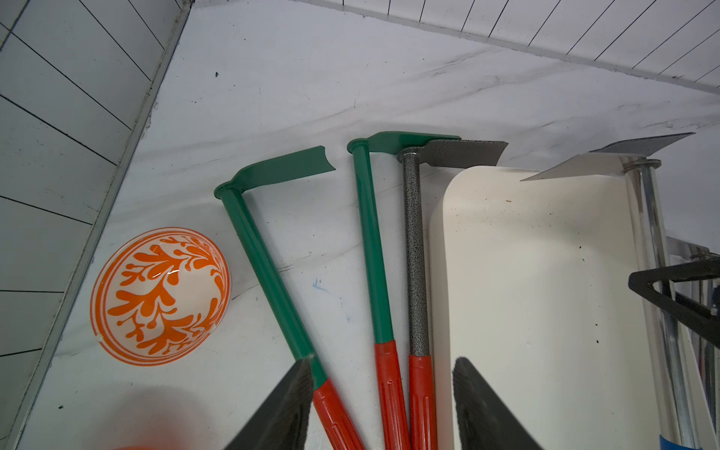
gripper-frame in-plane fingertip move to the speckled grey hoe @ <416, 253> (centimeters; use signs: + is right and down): 5.5, 7.4
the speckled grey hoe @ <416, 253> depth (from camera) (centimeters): 29.9
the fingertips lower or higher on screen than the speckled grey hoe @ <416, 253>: lower
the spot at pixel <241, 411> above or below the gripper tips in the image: below
